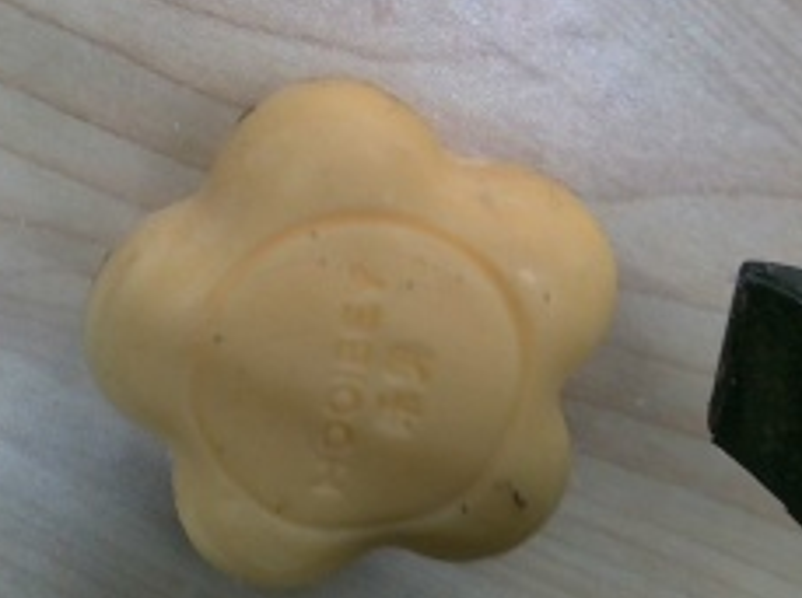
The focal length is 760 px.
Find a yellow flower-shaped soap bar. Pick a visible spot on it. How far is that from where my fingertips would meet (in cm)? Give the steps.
Where the fingertips would meet: pixel (356, 306), depth ≈ 11.2 cm
Yellow flower-shaped soap bar: pixel (351, 309), depth ≈ 8.5 cm
Ahead = object depth - fingertip depth = 8.5 - 11.2 = -2.7 cm
Right of the fingertips ≈ -0.3 cm
Down from the fingertips ≈ -0.1 cm
Straight-line distance = √(ahead² + right² + down²) = √((-2.7)² + (-0.3)² + (-0.1)²) = 2.7 cm
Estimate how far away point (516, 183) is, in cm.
8.9
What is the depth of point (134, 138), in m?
0.12
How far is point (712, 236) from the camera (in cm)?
11.8
